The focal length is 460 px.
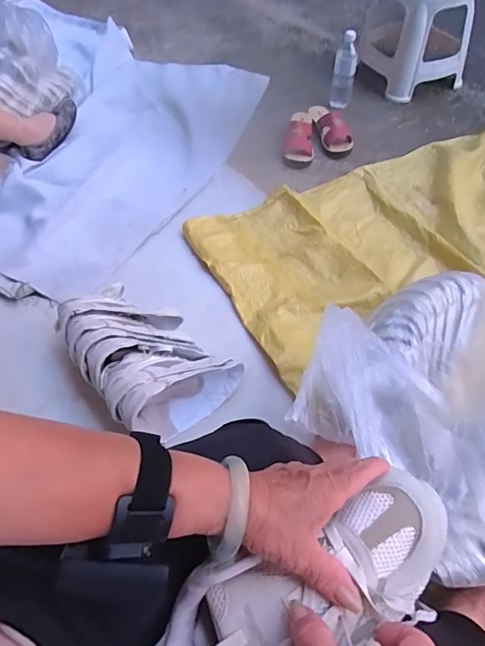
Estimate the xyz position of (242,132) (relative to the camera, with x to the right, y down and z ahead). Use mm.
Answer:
(-1, -547, 1302)

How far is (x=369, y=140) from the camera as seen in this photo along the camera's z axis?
1.35 metres

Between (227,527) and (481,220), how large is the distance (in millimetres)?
1092

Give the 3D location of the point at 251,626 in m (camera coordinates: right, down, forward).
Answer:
(0.007, 0.208, 0.323)

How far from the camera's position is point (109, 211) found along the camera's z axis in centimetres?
114.9

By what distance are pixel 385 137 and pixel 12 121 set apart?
105.9cm

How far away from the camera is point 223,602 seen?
336 mm

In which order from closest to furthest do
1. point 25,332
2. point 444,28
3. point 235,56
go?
point 25,332 → point 444,28 → point 235,56

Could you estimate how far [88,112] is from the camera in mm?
1408

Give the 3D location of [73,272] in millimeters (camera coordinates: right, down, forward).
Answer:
(-390, -117, 1064)

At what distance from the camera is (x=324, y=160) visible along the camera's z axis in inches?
50.70

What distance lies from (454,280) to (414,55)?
0.98 metres

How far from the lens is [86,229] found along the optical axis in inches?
43.75

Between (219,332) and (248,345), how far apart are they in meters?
0.07

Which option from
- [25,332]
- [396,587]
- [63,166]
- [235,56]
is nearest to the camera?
[396,587]

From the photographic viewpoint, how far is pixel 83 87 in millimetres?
1433

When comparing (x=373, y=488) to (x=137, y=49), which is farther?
(x=137, y=49)

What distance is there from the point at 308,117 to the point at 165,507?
132.3 centimetres

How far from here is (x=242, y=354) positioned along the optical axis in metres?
0.91

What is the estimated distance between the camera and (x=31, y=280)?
1053 mm

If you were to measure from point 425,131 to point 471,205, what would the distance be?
0.35m

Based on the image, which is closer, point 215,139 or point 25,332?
point 25,332

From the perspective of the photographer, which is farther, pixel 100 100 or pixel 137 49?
pixel 137 49
